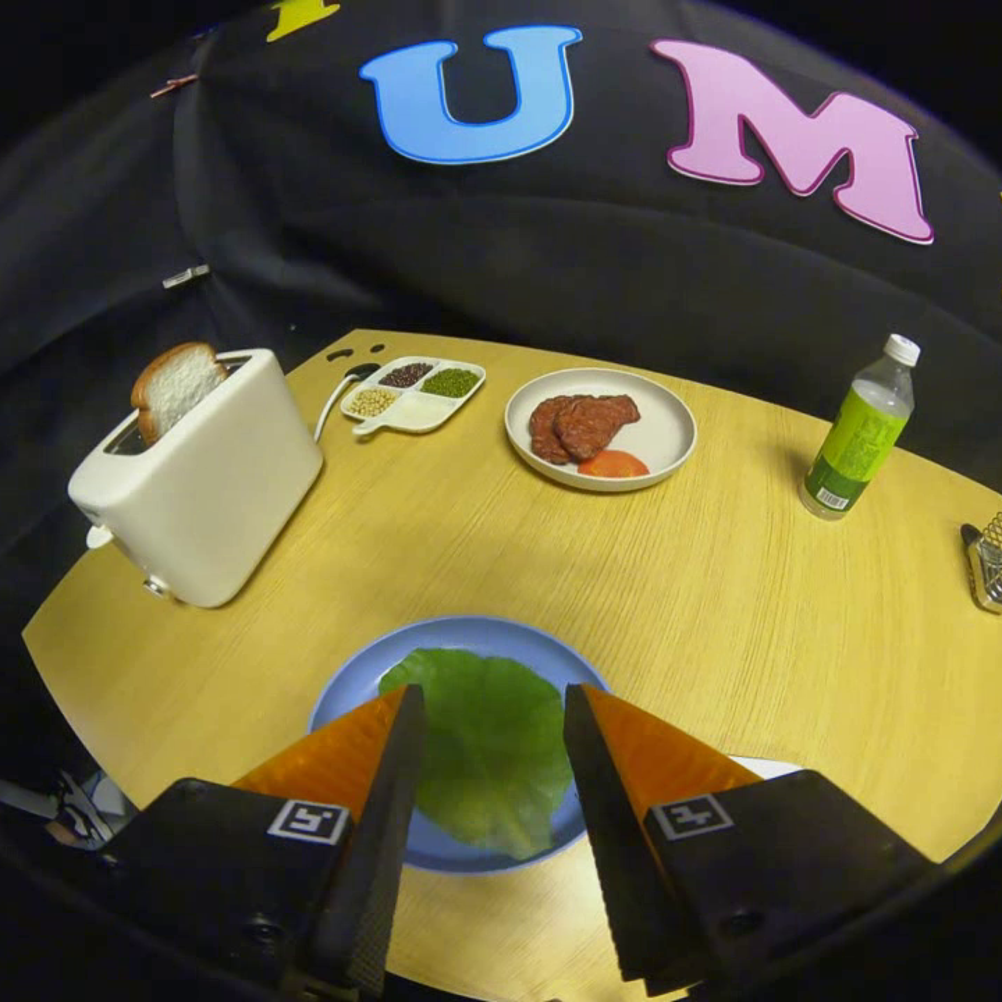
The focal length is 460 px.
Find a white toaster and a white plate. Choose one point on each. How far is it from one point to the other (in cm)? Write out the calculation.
White toaster: at (191, 498), depth ≈ 29.8 cm
White plate: at (656, 440), depth ≈ 46.3 cm
Difference across the image ≈ 41.5 cm
Depth difference = 46.3 − 29.8 = 16.5 cm
Straight-line distance = √(difference across the image² + depth difference²) = √(41.5² + 16.5²) = 44.7 cm
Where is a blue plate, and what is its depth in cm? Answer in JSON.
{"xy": [489, 635], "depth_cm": 30.7}
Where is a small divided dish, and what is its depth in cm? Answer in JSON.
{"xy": [420, 408], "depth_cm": 51.6}
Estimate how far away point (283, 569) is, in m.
0.39
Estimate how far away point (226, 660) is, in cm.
32.8
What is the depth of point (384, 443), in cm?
50.1
